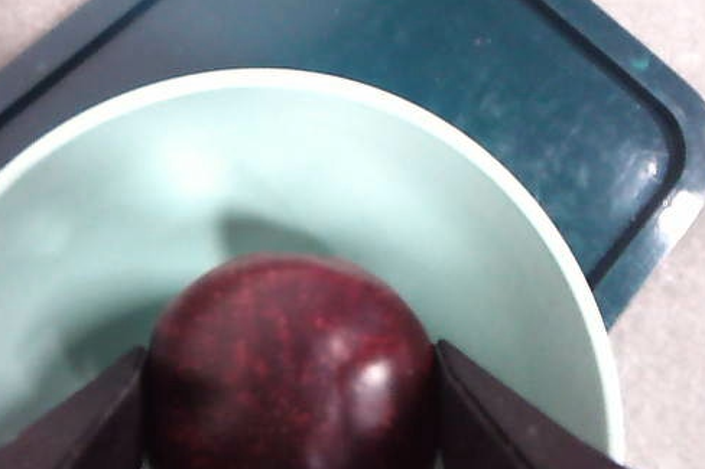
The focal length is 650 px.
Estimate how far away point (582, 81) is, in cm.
19.7
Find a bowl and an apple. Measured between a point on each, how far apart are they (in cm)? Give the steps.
Bowl: at (191, 172), depth ~ 14.5 cm
Apple: at (291, 371), depth ~ 10.3 cm
Difference in the image plane ~ 4.0 cm
Depth difference = 14.5 - 10.3 = 4.2 cm
Total distance = sqrt(difference in the image plane**2 + depth difference**2) = sqrt(4.0**2 + 4.2**2) = 5.8 cm
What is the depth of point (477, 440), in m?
0.10
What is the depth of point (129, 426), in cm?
10.5
